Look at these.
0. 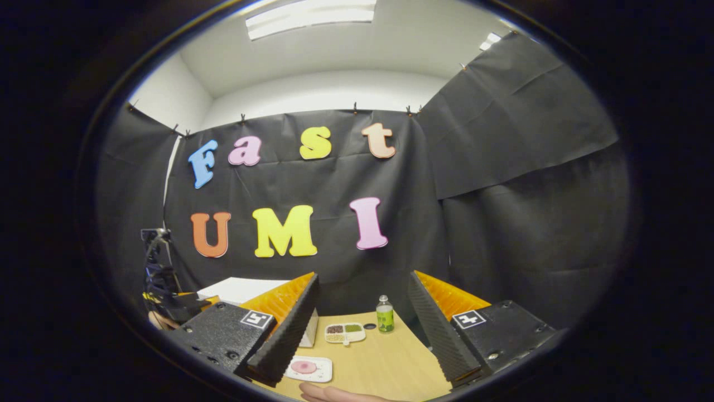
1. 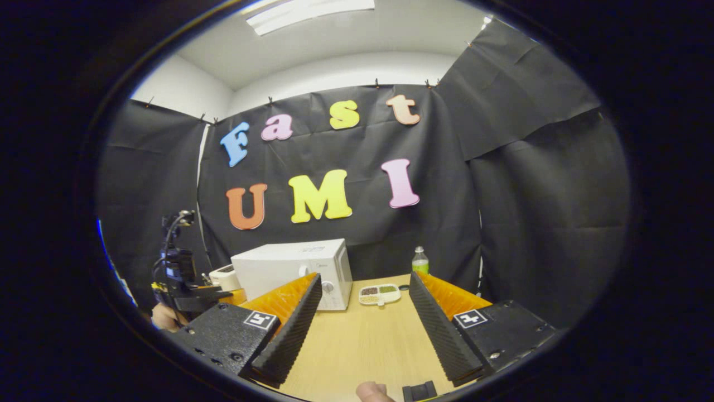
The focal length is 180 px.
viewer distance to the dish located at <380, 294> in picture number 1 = 24.3 in
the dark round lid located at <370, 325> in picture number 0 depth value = 23.7 in
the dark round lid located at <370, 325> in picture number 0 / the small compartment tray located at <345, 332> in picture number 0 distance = 4.6 in
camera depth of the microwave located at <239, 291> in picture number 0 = 19.0 in
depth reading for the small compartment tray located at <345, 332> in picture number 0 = 21.6 in
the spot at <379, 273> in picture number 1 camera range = 32.8 in
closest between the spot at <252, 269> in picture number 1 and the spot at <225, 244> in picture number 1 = the spot at <252, 269> in picture number 1
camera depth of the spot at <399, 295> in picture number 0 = 31.4 in
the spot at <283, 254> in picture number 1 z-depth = 23.2 in
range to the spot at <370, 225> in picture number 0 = 33.0 in
